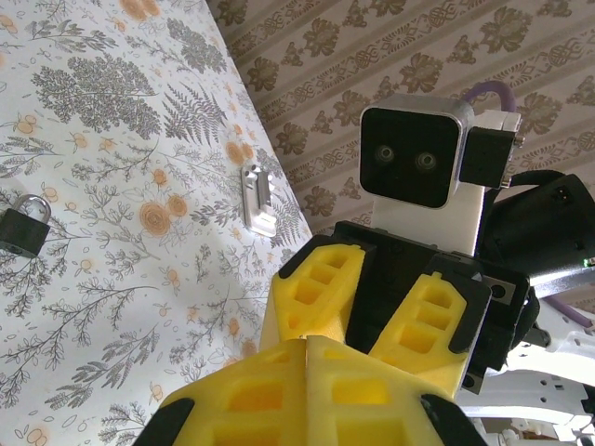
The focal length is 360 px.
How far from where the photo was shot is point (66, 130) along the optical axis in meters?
0.344

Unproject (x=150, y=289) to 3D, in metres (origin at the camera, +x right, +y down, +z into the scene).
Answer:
(-0.153, 0.067, 0.366)

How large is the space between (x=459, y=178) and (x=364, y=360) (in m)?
0.106

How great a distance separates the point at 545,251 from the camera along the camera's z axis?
7.85 inches

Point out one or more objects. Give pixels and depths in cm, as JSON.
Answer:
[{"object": "small padlock", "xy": [20, 228], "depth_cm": 27.2}, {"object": "small silver bracket", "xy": [257, 198], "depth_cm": 57.0}]

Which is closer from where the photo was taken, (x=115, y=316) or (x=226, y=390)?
(x=226, y=390)

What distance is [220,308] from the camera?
0.442 meters

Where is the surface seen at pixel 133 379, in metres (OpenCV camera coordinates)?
(-0.149, 0.139, 0.320)

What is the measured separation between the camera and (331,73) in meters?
0.678

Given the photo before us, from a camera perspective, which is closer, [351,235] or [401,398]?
[401,398]

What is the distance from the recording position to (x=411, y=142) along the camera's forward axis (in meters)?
0.152

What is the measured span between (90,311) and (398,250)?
10.75 inches

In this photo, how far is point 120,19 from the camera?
456 millimetres

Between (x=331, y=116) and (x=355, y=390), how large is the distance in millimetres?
678

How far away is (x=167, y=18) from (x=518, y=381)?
675 mm

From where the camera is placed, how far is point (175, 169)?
454mm

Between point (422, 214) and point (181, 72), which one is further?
point (181, 72)

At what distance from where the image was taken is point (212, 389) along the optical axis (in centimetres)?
6.4
